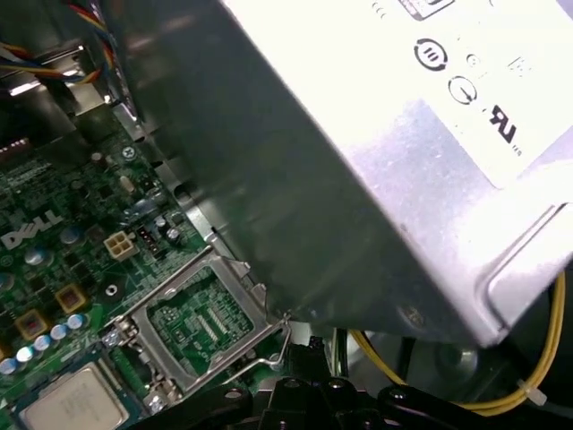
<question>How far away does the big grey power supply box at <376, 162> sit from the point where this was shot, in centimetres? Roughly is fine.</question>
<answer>5 cm</answer>
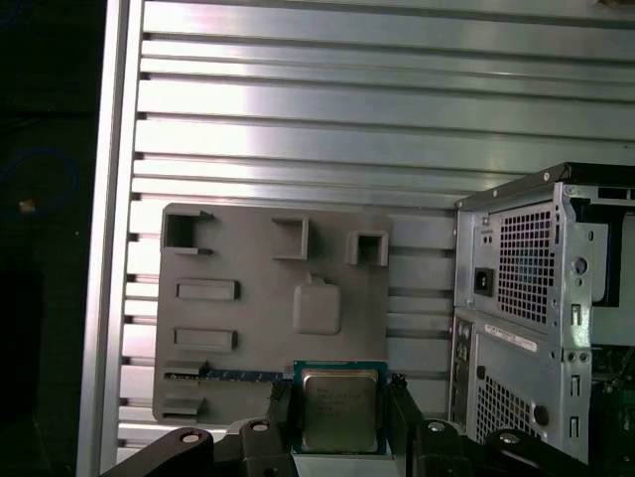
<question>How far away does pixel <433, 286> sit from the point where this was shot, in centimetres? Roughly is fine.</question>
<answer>38 cm</answer>
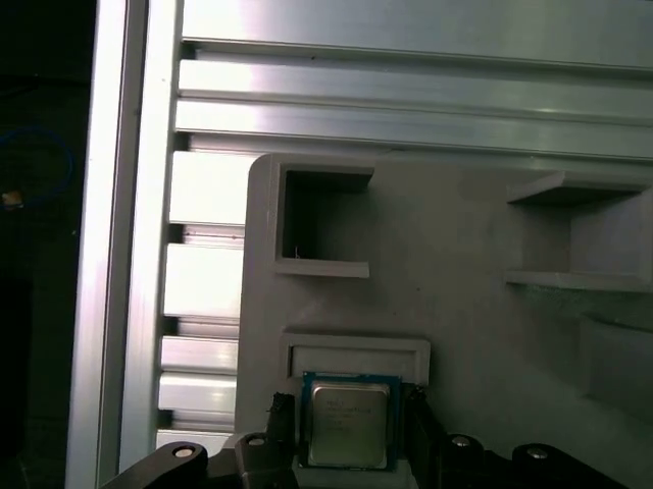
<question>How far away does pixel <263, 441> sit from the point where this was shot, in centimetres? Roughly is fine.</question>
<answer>11 cm</answer>
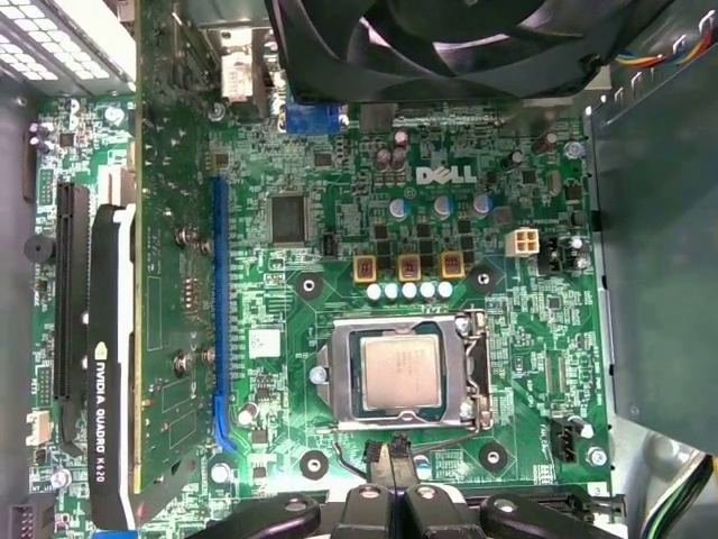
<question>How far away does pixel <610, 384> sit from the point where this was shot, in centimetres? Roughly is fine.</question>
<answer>20 cm</answer>
